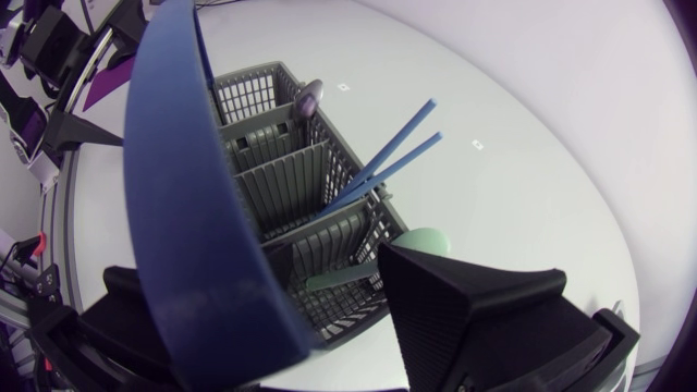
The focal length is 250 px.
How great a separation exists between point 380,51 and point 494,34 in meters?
0.291

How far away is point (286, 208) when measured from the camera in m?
0.210

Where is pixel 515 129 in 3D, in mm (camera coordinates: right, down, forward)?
(340, -104, 378)

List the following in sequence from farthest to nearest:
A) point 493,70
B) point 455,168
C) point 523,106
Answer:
point 493,70, point 523,106, point 455,168

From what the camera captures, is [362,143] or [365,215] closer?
[365,215]

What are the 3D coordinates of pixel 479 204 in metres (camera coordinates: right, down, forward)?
(0.181, 0.027, 0.281)

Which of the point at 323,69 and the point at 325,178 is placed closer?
the point at 325,178

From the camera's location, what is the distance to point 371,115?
0.351 m

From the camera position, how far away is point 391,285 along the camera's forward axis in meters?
0.101

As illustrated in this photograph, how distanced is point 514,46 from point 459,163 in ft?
1.236

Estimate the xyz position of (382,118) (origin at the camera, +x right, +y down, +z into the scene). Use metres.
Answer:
(0.065, -0.096, 0.350)

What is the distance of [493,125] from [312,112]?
0.362 meters

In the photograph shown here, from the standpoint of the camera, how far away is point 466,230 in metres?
0.260

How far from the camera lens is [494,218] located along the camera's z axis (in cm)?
27.1

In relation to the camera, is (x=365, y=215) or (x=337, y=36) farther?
(x=337, y=36)

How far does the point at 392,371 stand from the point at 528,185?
32.9 cm

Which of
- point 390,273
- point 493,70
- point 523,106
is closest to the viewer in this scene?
point 390,273

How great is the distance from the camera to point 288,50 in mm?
449

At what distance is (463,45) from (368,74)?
1.066 feet

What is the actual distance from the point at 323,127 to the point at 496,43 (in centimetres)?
54.7

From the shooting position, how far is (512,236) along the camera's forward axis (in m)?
0.258

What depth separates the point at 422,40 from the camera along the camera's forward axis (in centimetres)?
54.0

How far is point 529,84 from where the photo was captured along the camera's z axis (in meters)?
0.410
